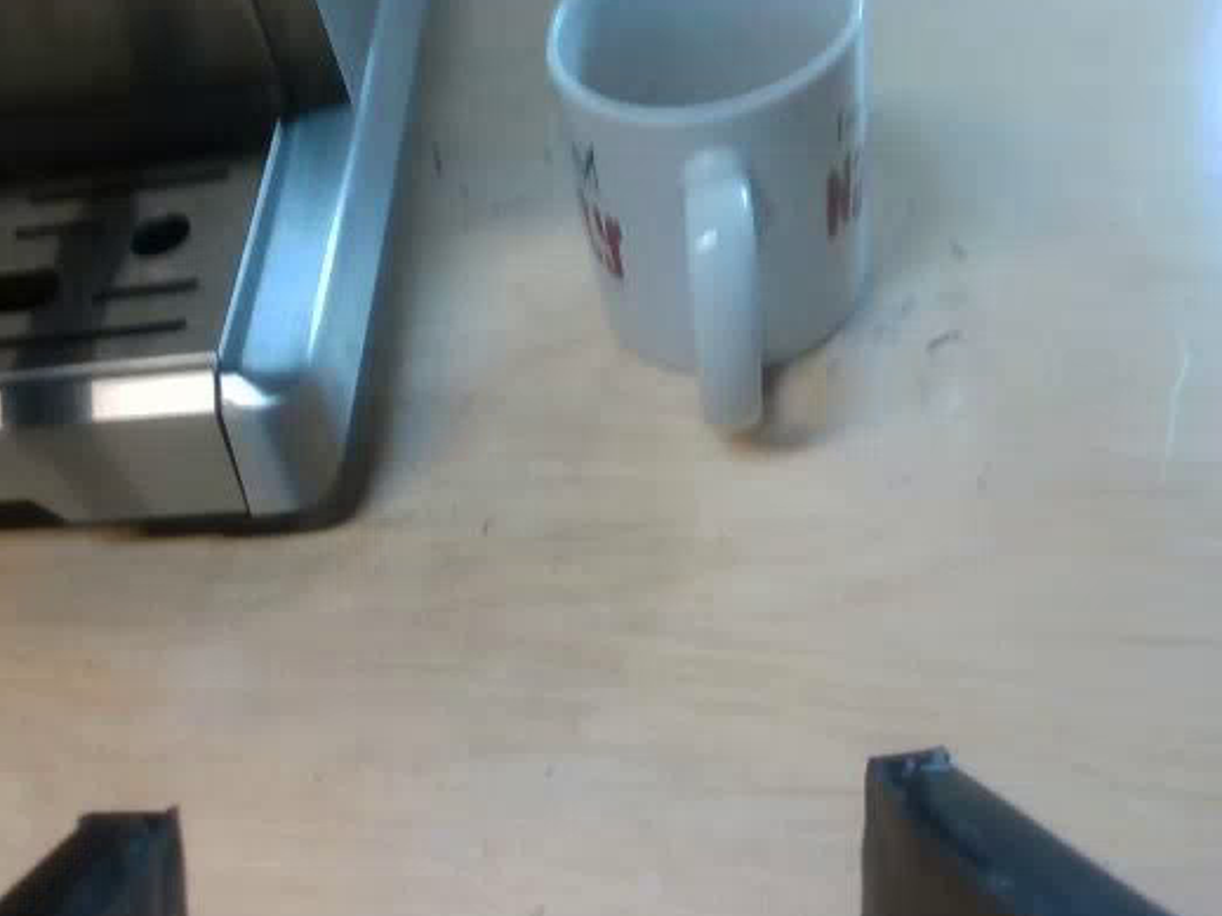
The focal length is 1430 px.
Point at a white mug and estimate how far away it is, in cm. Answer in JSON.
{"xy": [747, 288], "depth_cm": 35.0}
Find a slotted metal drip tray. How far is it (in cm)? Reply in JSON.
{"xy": [104, 271], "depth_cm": 41.9}
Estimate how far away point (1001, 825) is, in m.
0.100
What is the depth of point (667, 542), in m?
0.390
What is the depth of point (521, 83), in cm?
52.5
